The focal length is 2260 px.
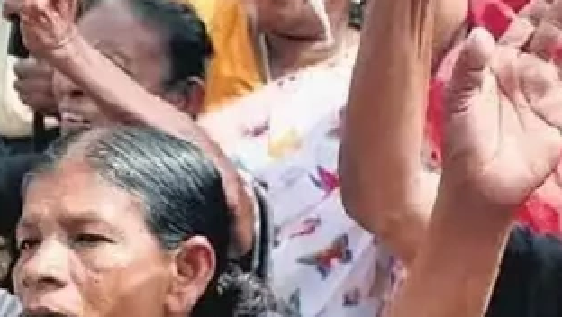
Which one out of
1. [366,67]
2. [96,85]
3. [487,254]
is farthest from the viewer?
[96,85]

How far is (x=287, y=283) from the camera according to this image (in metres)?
3.66

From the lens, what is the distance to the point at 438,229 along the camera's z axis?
2.19 metres

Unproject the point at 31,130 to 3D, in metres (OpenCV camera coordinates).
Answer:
(-0.45, -0.05, 4.05)

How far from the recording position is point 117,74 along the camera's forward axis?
3424 mm

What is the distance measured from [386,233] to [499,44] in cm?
41

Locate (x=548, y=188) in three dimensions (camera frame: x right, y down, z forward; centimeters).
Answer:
(40, 4, 337)

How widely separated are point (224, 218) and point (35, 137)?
4.24 ft

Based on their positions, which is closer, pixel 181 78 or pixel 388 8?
pixel 388 8

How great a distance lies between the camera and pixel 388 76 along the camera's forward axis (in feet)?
8.39

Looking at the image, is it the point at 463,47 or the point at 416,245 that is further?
the point at 416,245

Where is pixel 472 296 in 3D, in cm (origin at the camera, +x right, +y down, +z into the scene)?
(18, 13, 218)

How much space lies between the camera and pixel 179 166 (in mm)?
2622

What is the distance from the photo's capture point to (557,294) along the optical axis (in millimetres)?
2758

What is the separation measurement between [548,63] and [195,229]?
52cm

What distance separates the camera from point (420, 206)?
2.65 meters

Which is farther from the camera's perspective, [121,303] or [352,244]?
[352,244]

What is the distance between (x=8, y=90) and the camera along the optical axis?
4080 mm

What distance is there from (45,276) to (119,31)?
135 centimetres

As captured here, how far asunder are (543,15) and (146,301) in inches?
21.7

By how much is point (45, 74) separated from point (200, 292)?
119cm

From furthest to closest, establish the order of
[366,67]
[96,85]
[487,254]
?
[96,85]
[366,67]
[487,254]

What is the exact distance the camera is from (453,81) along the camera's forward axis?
221 cm
